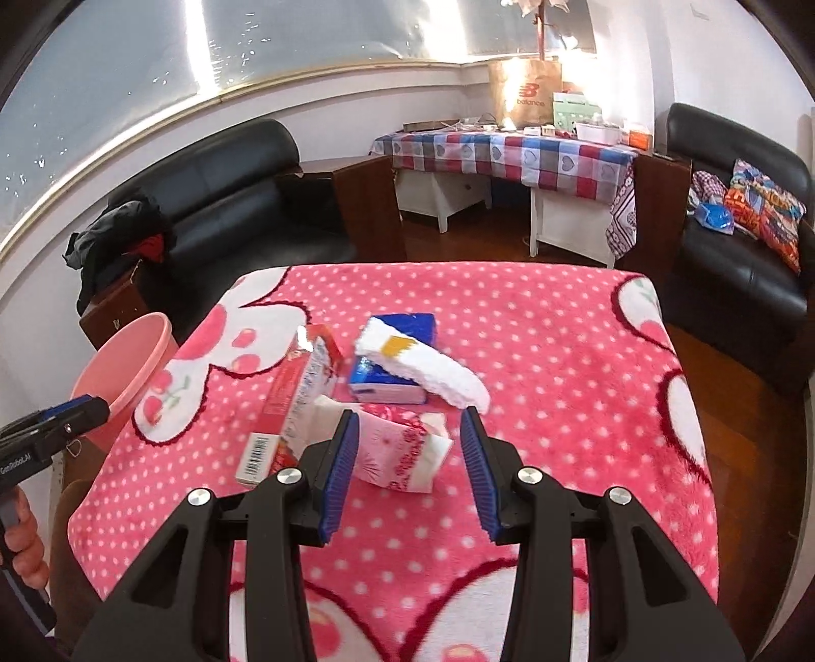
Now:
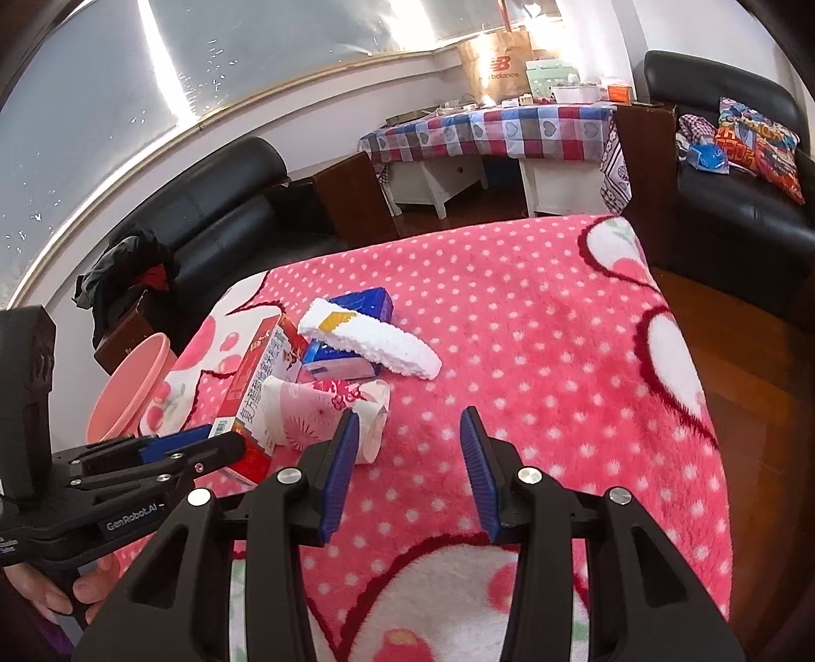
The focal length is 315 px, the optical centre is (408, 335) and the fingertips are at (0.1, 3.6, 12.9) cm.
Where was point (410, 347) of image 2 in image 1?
[468, 382]
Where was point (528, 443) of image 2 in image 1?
[569, 479]
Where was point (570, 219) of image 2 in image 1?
[603, 273]
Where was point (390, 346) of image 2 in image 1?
[452, 379]
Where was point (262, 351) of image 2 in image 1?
[304, 363]
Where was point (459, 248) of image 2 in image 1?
[501, 284]
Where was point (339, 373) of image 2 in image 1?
[386, 396]
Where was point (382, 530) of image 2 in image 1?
[438, 556]
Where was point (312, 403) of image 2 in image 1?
[378, 433]
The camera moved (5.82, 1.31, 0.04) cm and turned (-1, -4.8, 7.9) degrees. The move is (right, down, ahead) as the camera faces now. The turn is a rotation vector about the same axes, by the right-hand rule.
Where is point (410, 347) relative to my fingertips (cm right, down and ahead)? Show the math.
Match in image 1: (468, 382)
Lens distortion: small
With the camera's turn undone = (468, 382) rotated by (1, 4.8, -7.9) degrees = (501, 367)
Disparity in x = 501 - 410 = 91 px
Pixels from centre = 501 - 408 = 93 px
Depth = (focal length · move right - pixels from centre · move ahead) / disparity = (315 · 5.82 - 93 · 0.04) / 91 = (1833.3 - 3.72) / 91 = 1829.58 / 91 = 20.1 cm
Right of the camera = (x - centre x) · depth / focal length = (410 - 408) · 20.1 / 315 = 0.1 cm
Down from the camera = (y - centre y) · depth / focal length = (347 - 335) · 20.1 / 315 = 0.8 cm
From the fingertips = (right, down, depth) - fingertips = (0.1, 0.8, 20.1) - (0.1, 3.6, 12.9) = (0.0, -2.8, 7.2) cm
If I closed now, would that point be between the fingertips? no
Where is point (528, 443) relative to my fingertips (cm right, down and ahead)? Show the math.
Match in image 1: (569, 479)
Lens distortion: too large to triangulate
Depth by eye ≈ 14.9 cm
Right of the camera ≈ 6.2 cm
Down from the camera ≈ 5.6 cm
From the fingertips = (right, down, depth) - fingertips = (6.2, 5.6, 14.9) - (0.1, 3.6, 12.9) = (6.1, 2.0, 2.0) cm
If I closed now, would that point be between the fingertips? no
